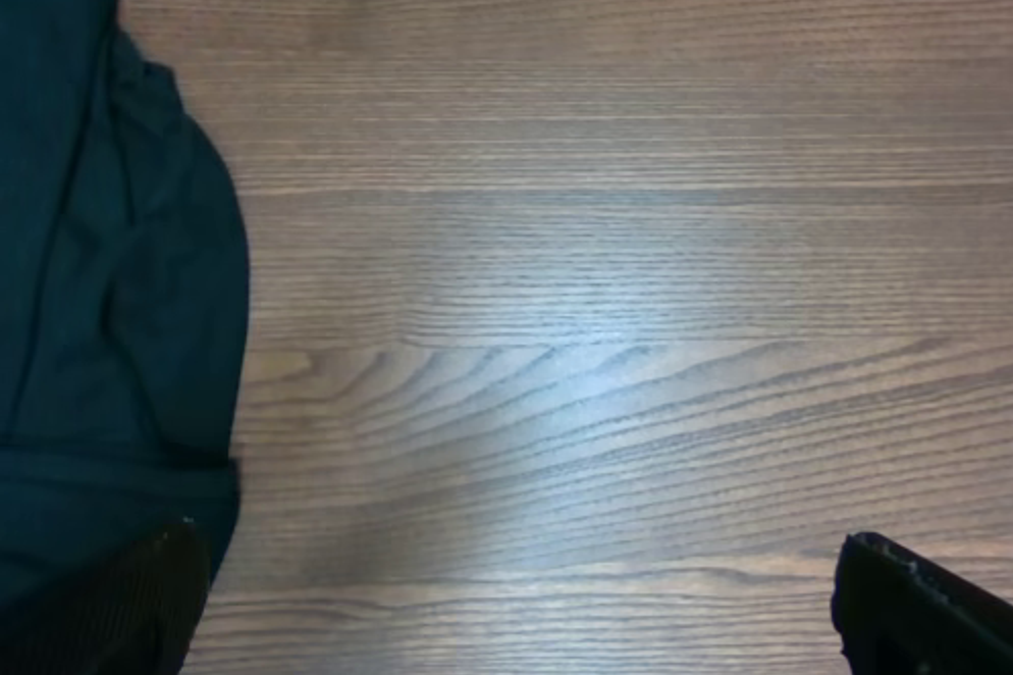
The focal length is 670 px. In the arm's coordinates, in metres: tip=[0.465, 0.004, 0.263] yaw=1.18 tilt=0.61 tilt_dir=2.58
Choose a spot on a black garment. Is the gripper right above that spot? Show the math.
Black garment: pixel (58, 235)
Where the gripper would land: (460, 451)
Gap right in the image ≈ -0.197 m
Gap up in the image ≈ 0.103 m
Image right, in the arm's axes = (cos(yaw), sin(yaw)) = (cos(1.18), sin(1.18)) = (0.381, 0.925)
Image up, in the arm's axes = (-sin(yaw), cos(yaw)) = (-0.925, 0.381)
Move = gap right · image right + gap up · image up = -0.197 · (0.381, 0.925) + 0.103 · (-0.925, 0.381) = (-0.170, -0.143) m
New position = tip + move = (0.465, 0.004) + (-0.170, -0.143) = (0.295, -0.139) m
Distance to move = √((-0.170)² + (-0.143)²) = 0.222 m
Lined up (within 0.02 m)? 0.222 ≥ 0.02, so no
